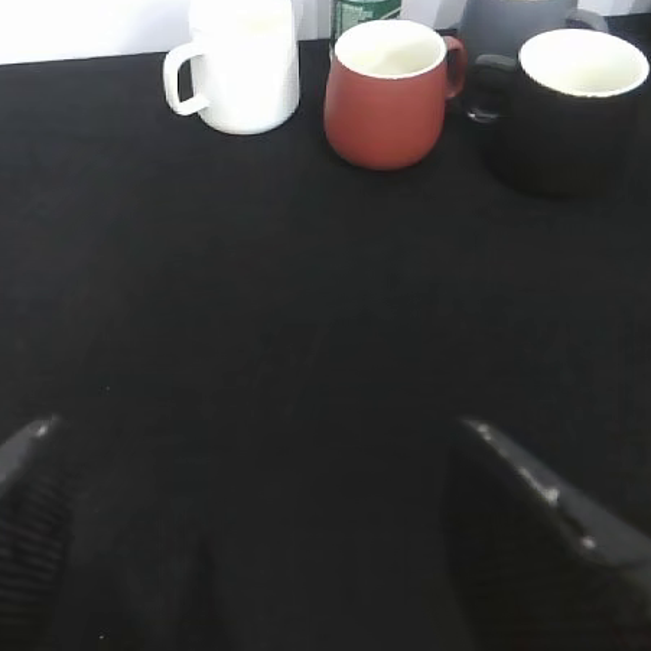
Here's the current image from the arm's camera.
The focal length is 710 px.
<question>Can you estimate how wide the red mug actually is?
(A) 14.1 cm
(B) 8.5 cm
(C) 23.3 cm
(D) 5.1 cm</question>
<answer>B</answer>
